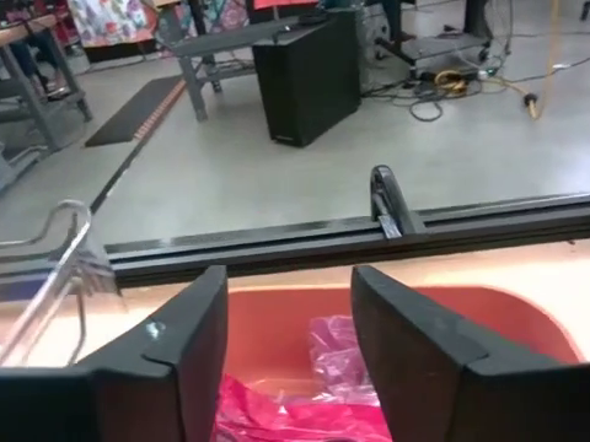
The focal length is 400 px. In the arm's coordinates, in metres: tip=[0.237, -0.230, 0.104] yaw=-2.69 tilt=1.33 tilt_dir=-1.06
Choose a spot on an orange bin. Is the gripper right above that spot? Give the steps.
Orange bin: at (510, 325)
Going straight down, the gripper lands at: (338, 430)
Offset right in the image: about 0.077 m
Offset up in the image: about 0.030 m
Image right, in the arm's axes = (cos(yaw), sin(yaw)) = (cos(-2.69), sin(-2.69)) = (-0.900, -0.436)
Image up, in the arm's axes = (-sin(yaw), cos(yaw)) = (0.436, -0.900)
Move = offset right * image right + offset up * image up = 0.077 * (-0.900, -0.436) + 0.030 * (0.436, -0.900) = (-0.056, -0.061) m
Target = tip + move = (0.237, -0.230) + (-0.056, -0.061) = (0.181, -0.291) m
Distance to move = sqrt((-0.056)^2 + (-0.061)^2) = 0.083 m
Lined up (within 0.02 m)? 0.083 >= 0.02, so no
